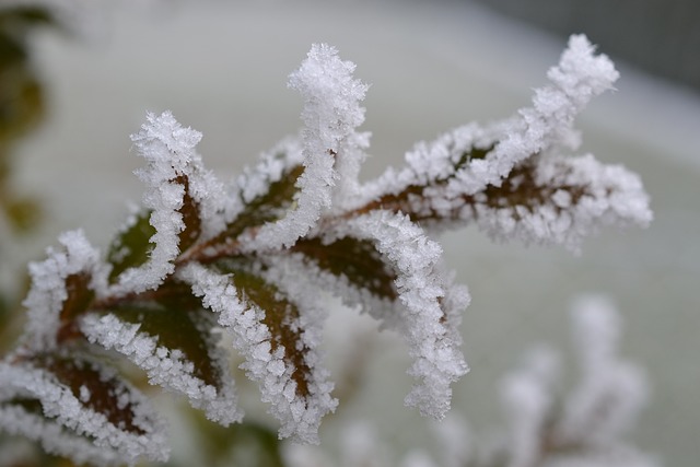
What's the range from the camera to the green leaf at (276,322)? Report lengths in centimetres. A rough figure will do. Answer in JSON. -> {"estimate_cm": 14}
